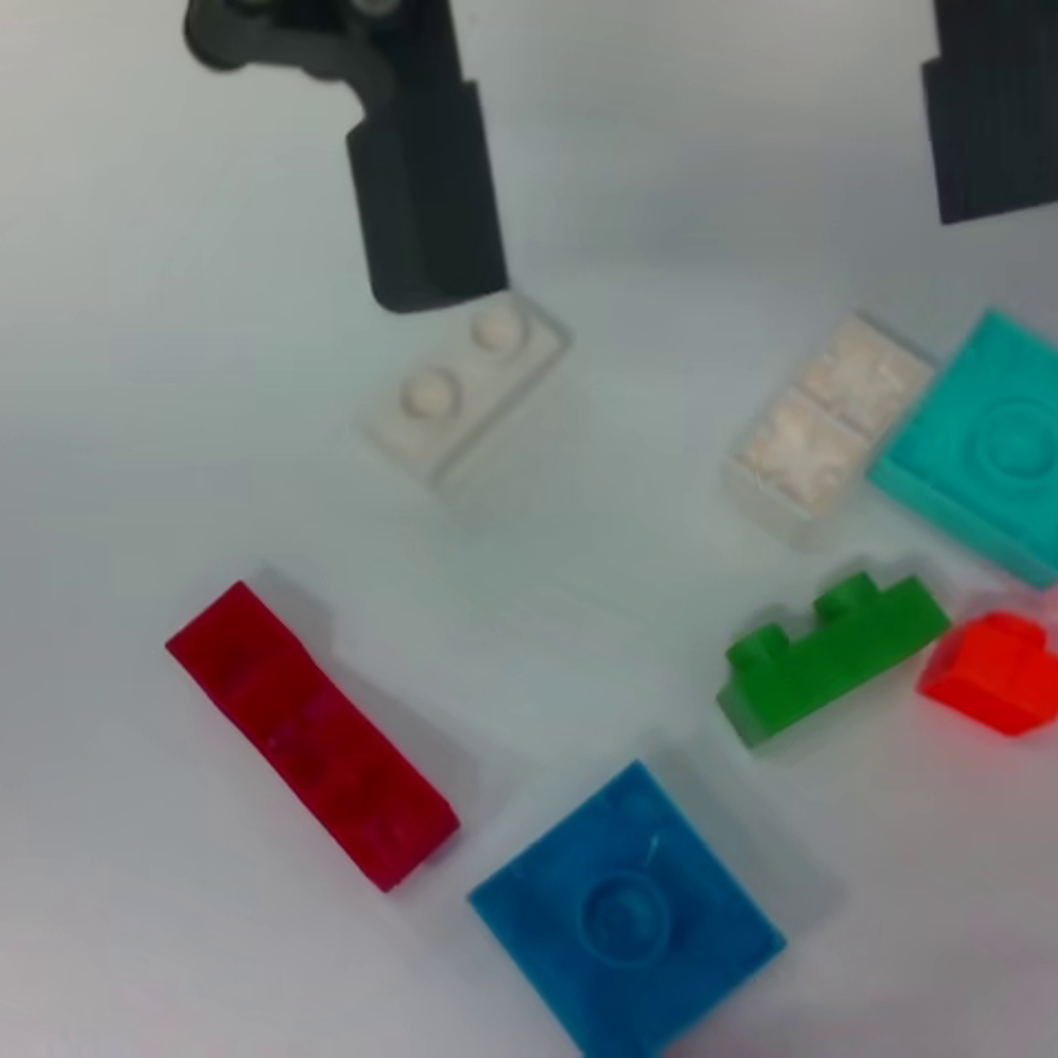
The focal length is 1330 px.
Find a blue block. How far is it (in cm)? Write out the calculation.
Location: (620, 915)
Edges: (541, 991), (713, 854)
Apparent size = √((713 − 541)² + (991 − 854)²) = 220 px
Physical size ≈ 3.0 cm
Depth = focal length × physical size / apparent size = 1330 × 3.0 / 220 = 18.1 cm
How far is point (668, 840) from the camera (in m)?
0.187
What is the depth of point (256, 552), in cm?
21.3
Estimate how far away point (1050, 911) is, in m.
0.193
